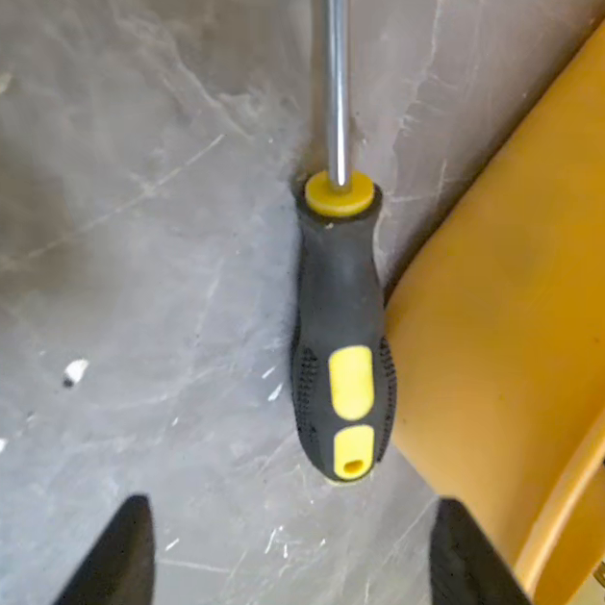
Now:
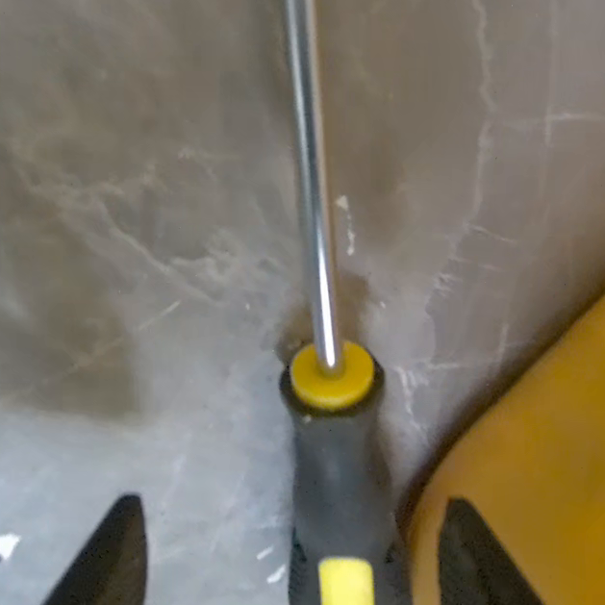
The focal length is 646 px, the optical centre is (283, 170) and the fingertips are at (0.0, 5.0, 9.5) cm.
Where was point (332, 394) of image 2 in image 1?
[346, 204]
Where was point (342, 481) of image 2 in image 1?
[354, 277]
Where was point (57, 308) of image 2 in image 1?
[132, 139]
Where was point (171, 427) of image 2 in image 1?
[209, 253]
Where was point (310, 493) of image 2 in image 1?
[324, 296]
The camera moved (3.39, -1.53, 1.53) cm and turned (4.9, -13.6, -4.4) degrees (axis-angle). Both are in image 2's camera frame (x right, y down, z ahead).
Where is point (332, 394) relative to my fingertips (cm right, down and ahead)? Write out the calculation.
Same point in image 1: (346, 204)
Lens distortion: small
Without the rotation = (346, 204) rotated by (-4.9, 13.6, 4.4) degrees = (504, 275)
Disparity in x = 504 - 332 = 172 px
Pixels from centre = 504 - 283 = 221 px
Depth = (focal length * move right - pixels from centre * move ahead) / disparity = (646 * 3.39 - 221 * 1.53) / 172 = (2189.94 - 338.13) / 172 = 1851.81 / 172 = 10.8 cm
Right of the camera ≈ 0.8 cm
Down from the camera ≈ 3.5 cm
From the fingertips = (right, down, depth) - fingertips = (0.8, 3.5, 10.8) - (0.0, 5.0, 9.5) = (0.8, -1.5, 1.3) cm
Between the fingers? no
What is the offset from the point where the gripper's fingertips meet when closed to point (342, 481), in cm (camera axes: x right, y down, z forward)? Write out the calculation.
Same point in image 1: (354, 277)
Lens distortion: small
Without the rotation = (354, 277) rotated by (-4.9, 13.6, 4.4) degrees = (508, 354)
Disparity in x = 508 - 342 = 166 px
Pixels from centre = 508 - 283 = 225 px
Depth = (focal length * move right - pixels from centre * move ahead) / disparity = (646 * 3.39 - 225 * 1.53) / 166 = (2189.94 - 344.25) / 166 = 1845.69 / 166 = 11.1 cm
Right of the camera ≈ 1.0 cm
Down from the camera ≈ 5.0 cm
From the fingertips = (right, down, depth) - fingertips = (1.0, 5.0, 11.1) - (0.0, 5.0, 9.5) = (1.0, 0.0, 1.6) cm
Between the fingers? maybe
